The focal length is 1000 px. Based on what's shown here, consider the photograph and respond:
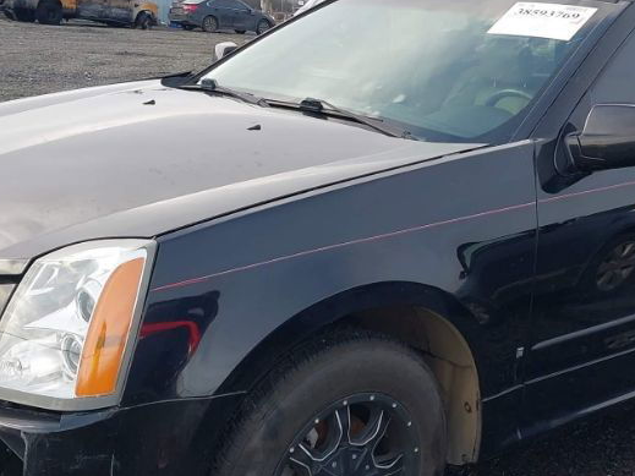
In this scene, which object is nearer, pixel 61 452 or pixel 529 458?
pixel 61 452

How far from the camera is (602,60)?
319 cm

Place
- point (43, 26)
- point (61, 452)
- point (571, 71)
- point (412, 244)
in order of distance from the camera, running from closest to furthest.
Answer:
point (61, 452)
point (412, 244)
point (571, 71)
point (43, 26)

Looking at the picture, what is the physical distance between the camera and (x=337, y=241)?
2.46 metres

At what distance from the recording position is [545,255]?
9.44 ft

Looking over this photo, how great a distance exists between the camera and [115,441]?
2174 mm

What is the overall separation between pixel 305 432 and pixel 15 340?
0.70 meters

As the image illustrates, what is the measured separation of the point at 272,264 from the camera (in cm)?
235

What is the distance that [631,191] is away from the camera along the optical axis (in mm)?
3112

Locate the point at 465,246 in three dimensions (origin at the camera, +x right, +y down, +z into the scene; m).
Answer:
(0.40, 0.02, 2.70)

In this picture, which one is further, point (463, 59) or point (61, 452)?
point (463, 59)

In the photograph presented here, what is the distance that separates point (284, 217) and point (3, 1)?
3548 centimetres

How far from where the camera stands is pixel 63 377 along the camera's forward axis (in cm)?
217

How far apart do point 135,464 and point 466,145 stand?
1334 mm

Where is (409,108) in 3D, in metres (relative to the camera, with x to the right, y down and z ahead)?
(0.30, -0.42, 3.21)

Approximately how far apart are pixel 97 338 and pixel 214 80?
6.54 ft

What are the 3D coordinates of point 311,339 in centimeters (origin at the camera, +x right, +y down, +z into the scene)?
(-1, 25, 249)

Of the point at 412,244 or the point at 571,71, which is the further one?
the point at 571,71

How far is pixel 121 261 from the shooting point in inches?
87.8

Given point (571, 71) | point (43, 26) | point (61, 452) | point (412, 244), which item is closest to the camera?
point (61, 452)

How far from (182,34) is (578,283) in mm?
33141

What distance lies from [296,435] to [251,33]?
3709cm

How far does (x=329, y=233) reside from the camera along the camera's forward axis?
96.7 inches
